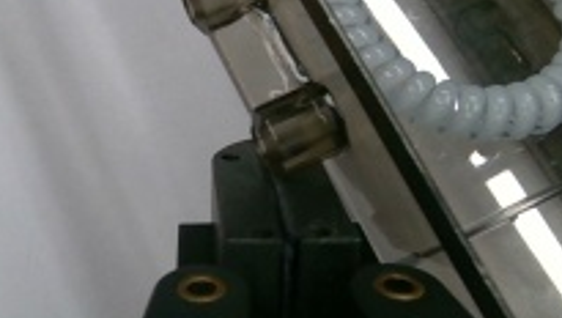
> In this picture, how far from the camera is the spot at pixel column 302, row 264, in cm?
7.7 centimetres.
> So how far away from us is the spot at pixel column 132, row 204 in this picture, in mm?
159 millimetres.
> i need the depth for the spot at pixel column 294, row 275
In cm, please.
7.8 centimetres.
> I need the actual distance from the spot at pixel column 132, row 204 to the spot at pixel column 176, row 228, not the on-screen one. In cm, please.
1.4 centimetres.
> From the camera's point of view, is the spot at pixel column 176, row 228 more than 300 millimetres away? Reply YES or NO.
NO.
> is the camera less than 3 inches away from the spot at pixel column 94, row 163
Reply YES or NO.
NO.
